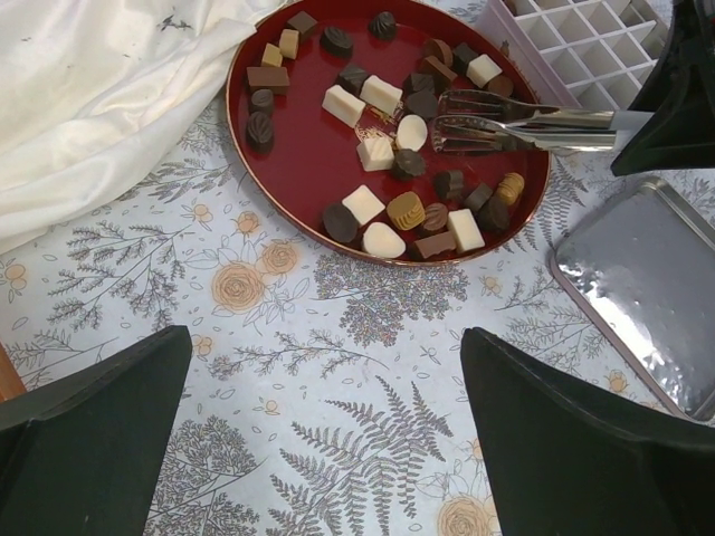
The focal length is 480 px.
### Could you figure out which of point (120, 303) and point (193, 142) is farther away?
point (193, 142)

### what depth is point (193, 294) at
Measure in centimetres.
35.2

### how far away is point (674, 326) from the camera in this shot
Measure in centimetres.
44.4

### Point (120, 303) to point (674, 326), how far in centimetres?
47.0

